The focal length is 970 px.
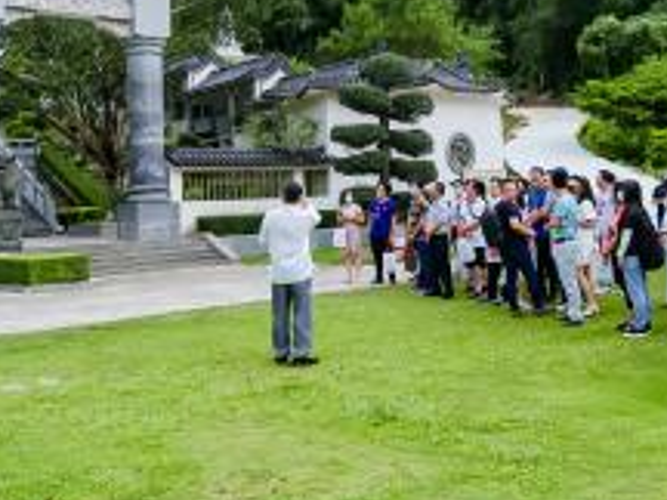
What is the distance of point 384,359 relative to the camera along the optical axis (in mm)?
8142

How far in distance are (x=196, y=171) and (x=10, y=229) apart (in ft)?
18.7

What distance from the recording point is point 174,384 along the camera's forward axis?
7.40 meters

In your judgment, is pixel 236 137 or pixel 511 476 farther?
pixel 236 137

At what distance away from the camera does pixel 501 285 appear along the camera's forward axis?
12.8 meters

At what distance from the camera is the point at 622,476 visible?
478 centimetres

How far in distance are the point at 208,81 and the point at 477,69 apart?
12.0 metres

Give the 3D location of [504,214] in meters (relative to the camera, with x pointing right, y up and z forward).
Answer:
(1.88, 0.40, 10.45)

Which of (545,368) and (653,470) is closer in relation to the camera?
(653,470)

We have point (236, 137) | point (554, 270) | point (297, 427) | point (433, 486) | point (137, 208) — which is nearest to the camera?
point (433, 486)

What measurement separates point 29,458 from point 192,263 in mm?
12326

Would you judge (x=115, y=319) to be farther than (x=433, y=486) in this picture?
Yes

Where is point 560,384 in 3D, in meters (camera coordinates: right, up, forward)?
(1.62, -0.93, 6.91)

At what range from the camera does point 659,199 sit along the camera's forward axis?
11530 millimetres

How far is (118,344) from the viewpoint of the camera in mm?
9458

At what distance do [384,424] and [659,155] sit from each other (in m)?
26.1

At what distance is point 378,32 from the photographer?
3304 cm

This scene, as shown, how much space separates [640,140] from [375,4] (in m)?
10.8

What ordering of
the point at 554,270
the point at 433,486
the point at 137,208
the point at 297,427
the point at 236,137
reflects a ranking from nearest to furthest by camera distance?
1. the point at 433,486
2. the point at 297,427
3. the point at 554,270
4. the point at 137,208
5. the point at 236,137

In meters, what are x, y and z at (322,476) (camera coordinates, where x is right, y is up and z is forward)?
(-0.03, -1.10, 5.03)

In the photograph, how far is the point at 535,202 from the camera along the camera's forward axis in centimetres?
1026

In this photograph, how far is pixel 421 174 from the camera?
20655 mm

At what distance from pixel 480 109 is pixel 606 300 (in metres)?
17.9
